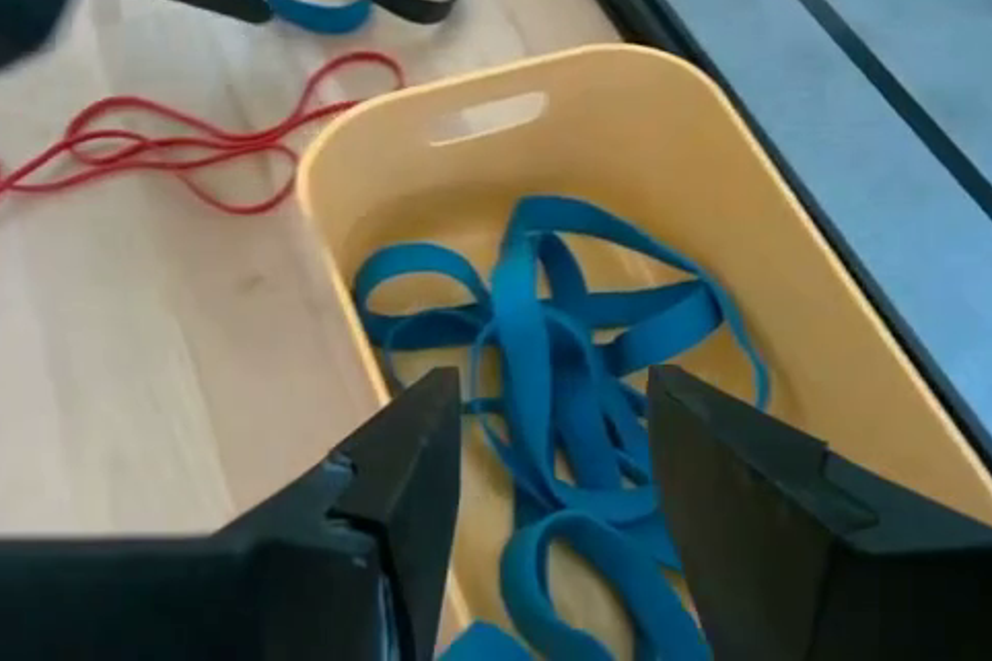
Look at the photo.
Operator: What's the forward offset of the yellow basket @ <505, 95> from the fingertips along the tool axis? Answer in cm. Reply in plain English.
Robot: The fingertips would draw even with the yellow basket @ <505, 95> after a forward move of 13.6 cm.
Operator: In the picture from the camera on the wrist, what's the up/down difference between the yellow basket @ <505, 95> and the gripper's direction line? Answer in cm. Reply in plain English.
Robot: For the arm to point straight at the yellow basket @ <505, 95>, its up/down shift in the gripper's own frame is 3.6 cm up.
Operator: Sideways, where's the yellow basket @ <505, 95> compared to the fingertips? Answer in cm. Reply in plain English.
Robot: Compared with the fingertips, the yellow basket @ <505, 95> sits off to the side by 0.3 cm left.
